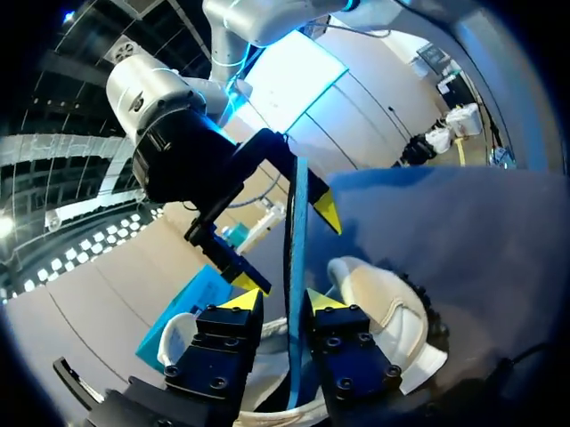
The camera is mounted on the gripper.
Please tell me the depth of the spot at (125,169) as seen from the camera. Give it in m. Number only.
4.18

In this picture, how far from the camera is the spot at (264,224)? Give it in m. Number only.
1.84

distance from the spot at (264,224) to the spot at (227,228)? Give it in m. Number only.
0.45

